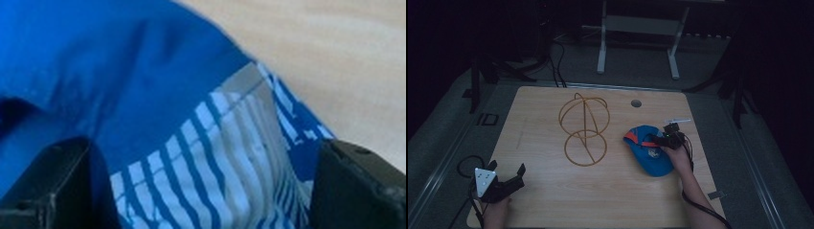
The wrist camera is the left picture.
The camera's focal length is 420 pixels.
Q: In this picture, how far from the camera is the spot at pixel (x=343, y=101) (cm)?
A: 13.7 centimetres from the camera.
Q: At what distance from the camera does the spot at pixel (x=241, y=33) appear (cm)?
A: I'd estimate 14.9 centimetres.
Q: I need to know which of the spot at pixel (x=328, y=149) and the spot at pixel (x=29, y=193) is farther from the camera.
A: It would be the spot at pixel (x=328, y=149).
Q: What is the depth value of the spot at pixel (x=334, y=191) (cm)?
A: 9.0 centimetres.
Q: Say whether the spot at pixel (x=270, y=185) is located less than 7.8 centimetres from the camera that shot this.
A: No
Q: What depth does the camera see the spot at pixel (x=331, y=168) at (cm)?
A: Depth: 9.1 centimetres.
